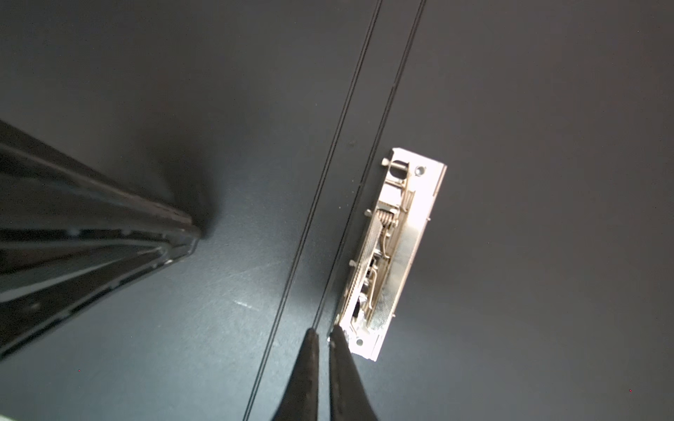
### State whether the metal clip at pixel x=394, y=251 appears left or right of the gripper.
right

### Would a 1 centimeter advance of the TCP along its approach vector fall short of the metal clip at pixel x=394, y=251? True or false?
True.

